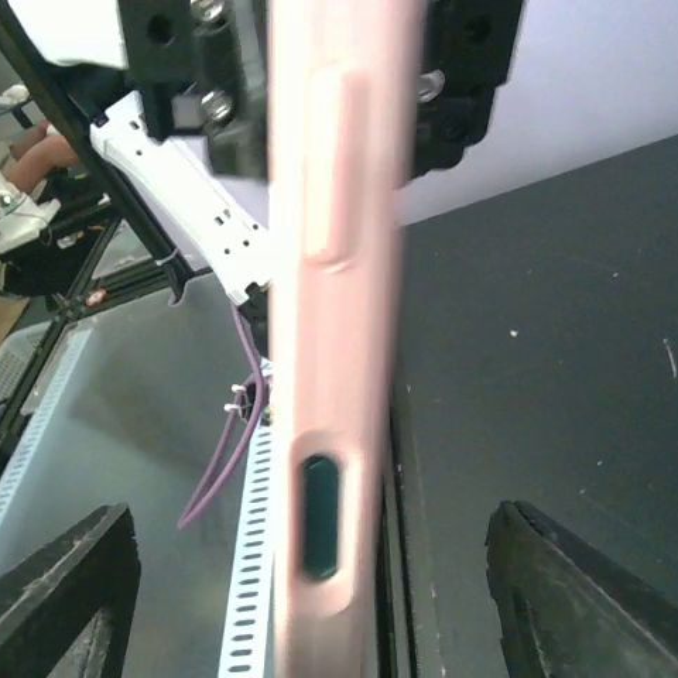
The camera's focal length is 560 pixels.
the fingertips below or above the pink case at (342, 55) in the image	Below
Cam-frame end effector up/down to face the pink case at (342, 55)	Up
